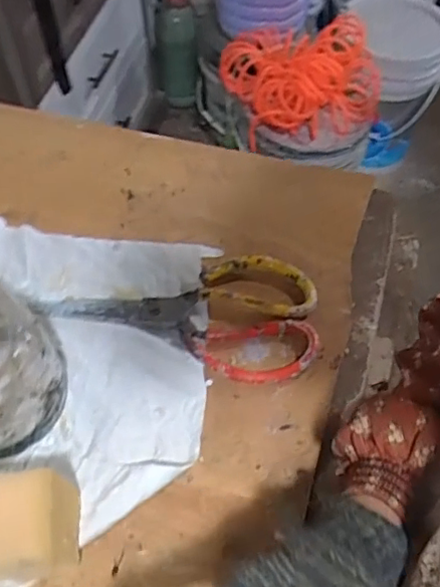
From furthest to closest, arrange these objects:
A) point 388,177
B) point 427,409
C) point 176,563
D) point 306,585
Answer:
point 388,177 > point 176,563 > point 427,409 > point 306,585

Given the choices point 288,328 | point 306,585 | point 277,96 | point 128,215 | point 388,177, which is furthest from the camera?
point 388,177

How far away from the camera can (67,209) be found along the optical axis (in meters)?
0.564

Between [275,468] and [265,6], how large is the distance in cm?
126.3

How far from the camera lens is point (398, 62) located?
1447mm

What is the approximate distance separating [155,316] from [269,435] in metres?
0.135

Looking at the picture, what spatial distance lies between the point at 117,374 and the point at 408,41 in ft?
4.284

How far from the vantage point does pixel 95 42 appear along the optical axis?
4.467ft

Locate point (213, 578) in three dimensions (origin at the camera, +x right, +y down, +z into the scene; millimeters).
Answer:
(-4, 191, 359)

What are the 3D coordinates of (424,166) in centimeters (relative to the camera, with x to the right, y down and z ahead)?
(62.6, -37.4, 179.1)

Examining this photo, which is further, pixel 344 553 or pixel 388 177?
pixel 388 177

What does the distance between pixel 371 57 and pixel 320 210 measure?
1.009 meters

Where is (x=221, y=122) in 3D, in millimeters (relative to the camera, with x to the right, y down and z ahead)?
(9, -449, 1639)

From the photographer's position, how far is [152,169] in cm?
58.4

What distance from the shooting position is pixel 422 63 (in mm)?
1486

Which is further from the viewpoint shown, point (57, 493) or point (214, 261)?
point (214, 261)

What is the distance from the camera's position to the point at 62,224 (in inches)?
21.76

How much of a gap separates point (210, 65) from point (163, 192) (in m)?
1.072

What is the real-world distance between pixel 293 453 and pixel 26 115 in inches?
17.39

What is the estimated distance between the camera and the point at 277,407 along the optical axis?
437 mm

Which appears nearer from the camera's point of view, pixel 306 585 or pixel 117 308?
pixel 306 585

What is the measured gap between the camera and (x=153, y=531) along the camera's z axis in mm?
381

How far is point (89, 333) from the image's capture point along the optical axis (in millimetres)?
467
